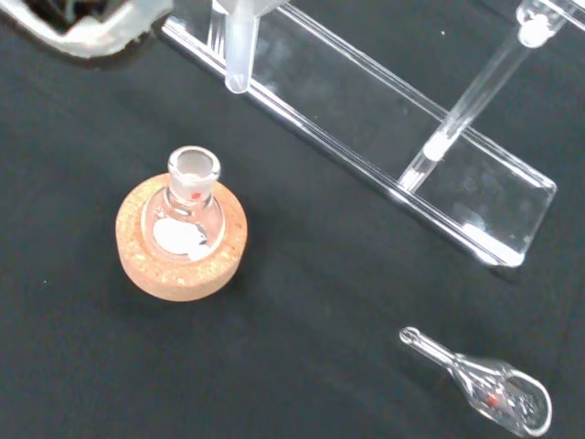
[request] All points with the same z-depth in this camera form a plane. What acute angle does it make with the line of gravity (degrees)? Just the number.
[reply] 60
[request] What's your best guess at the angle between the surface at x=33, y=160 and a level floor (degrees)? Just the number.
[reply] 0
